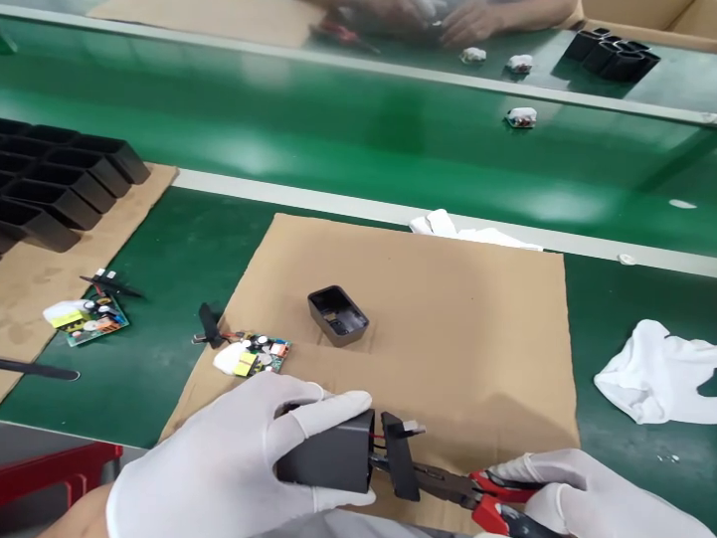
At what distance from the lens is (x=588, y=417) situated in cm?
28.9

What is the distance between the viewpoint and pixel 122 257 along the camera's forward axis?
343 millimetres

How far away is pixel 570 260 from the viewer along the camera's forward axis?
1.297 ft

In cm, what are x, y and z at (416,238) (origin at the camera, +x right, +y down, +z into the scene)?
(6.6, -4.5, 39.3)

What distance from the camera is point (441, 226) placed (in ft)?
1.329

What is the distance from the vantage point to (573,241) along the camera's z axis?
0.416 metres

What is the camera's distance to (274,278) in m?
0.340

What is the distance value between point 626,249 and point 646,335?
14.9 centimetres

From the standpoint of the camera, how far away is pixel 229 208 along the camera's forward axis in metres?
0.402

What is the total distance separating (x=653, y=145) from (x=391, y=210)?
53.4 cm

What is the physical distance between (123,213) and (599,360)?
0.546m

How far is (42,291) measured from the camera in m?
0.311

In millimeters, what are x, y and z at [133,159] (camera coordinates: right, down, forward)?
(-259, -164, 386)

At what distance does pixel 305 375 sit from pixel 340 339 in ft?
0.173

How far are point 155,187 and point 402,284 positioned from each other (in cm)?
33.3

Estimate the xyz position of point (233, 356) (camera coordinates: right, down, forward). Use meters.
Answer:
(-0.106, 0.098, 0.266)

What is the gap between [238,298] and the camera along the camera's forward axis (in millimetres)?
324
